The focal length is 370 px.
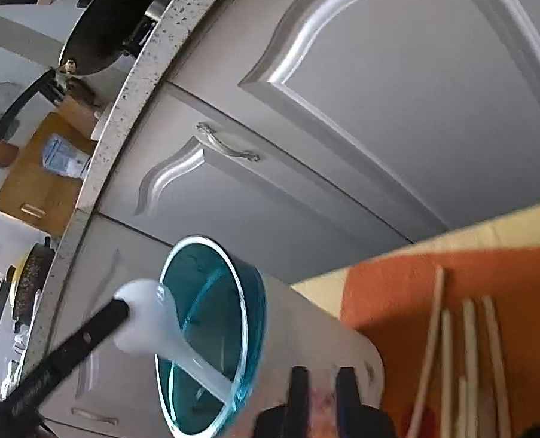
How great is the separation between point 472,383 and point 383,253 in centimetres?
59.5

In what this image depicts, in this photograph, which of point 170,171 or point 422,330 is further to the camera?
point 170,171

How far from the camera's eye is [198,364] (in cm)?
21.0

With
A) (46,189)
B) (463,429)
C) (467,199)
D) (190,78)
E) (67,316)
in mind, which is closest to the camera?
(463,429)

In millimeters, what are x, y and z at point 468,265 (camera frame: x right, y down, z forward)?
(130, 27, 216)

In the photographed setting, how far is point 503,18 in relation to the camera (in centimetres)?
29.2

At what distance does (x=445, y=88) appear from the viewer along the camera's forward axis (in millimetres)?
393

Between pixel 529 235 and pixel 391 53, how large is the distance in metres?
0.276

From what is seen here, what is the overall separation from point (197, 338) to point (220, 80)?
335 mm

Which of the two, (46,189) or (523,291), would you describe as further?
(46,189)

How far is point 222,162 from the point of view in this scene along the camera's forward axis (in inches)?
23.43

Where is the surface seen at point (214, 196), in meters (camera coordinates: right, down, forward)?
(-0.102, -0.044, 0.681)

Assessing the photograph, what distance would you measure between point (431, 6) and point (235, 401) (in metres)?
0.392

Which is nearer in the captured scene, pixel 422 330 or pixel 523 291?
pixel 523 291

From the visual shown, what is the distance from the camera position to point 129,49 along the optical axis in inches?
25.81

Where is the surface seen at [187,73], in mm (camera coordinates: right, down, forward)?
(-111, -194, 452)

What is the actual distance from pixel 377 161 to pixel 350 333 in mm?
355

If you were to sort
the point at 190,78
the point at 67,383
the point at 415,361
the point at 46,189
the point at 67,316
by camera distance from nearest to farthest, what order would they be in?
the point at 415,361 < the point at 190,78 < the point at 67,383 < the point at 67,316 < the point at 46,189

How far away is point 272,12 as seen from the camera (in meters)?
0.363

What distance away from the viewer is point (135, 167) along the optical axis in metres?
0.638

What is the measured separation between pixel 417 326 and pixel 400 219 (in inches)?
17.26

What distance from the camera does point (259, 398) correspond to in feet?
0.537

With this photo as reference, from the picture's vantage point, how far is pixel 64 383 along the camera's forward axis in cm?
62.1
